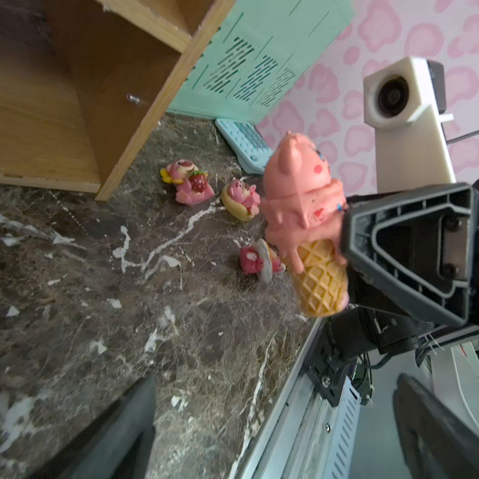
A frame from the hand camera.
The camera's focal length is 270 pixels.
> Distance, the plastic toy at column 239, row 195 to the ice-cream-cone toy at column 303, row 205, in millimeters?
approx 305 millimeters
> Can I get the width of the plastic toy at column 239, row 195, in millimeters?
Probably around 58 millimeters.
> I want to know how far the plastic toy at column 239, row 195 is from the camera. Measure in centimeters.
I'd say 39.4 centimeters.
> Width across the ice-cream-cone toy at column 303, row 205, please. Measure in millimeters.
roughly 29 millimeters
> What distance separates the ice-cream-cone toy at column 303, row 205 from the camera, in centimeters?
It's about 10.0 centimeters away.
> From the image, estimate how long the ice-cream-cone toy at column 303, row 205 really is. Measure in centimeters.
It's about 7.1 centimeters long.
